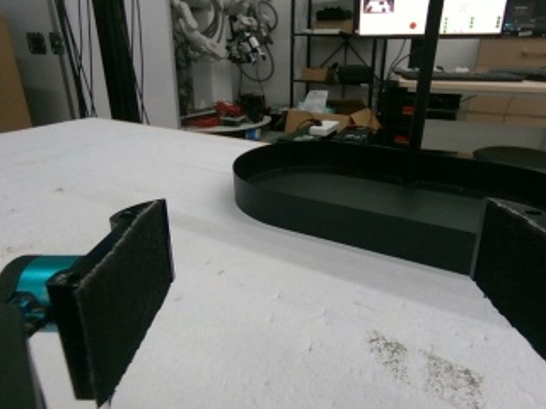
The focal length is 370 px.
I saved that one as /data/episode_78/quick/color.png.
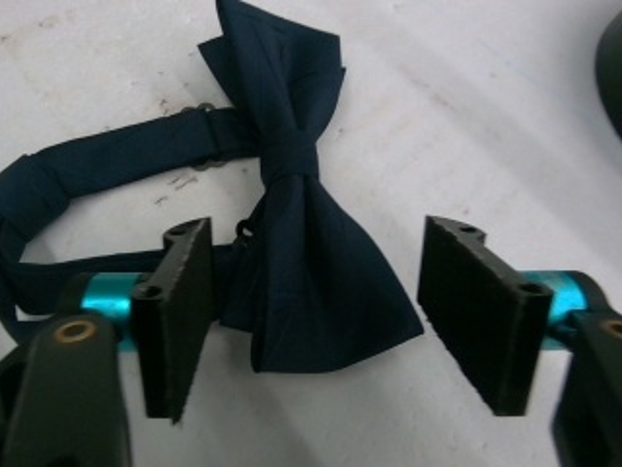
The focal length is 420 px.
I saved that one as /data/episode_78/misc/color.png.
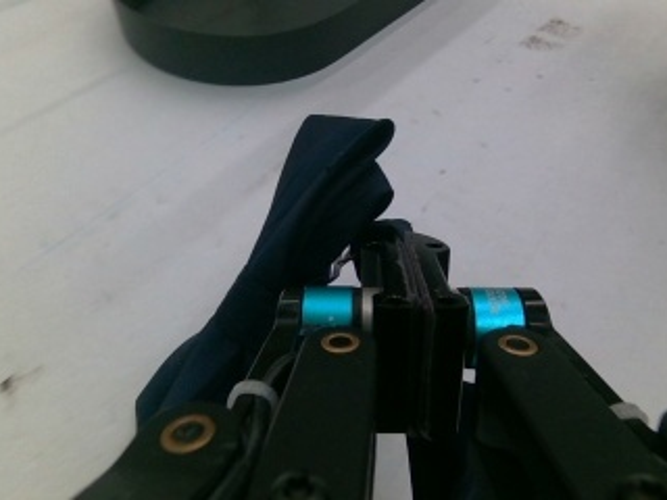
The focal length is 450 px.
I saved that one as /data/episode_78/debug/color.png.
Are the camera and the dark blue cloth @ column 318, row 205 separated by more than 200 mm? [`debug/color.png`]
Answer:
no
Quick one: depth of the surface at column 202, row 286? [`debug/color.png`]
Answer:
It's about 183 mm away.
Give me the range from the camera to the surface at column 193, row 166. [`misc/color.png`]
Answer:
Maybe 138 mm.
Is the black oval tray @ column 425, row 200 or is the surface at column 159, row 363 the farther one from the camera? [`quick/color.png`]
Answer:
The black oval tray @ column 425, row 200, by depth.
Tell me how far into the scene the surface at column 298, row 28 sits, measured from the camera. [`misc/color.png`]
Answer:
The camera is 143 mm from the surface at column 298, row 28.
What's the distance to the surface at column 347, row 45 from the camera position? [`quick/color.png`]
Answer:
The surface at column 347, row 45 sits about 3169 mm away.
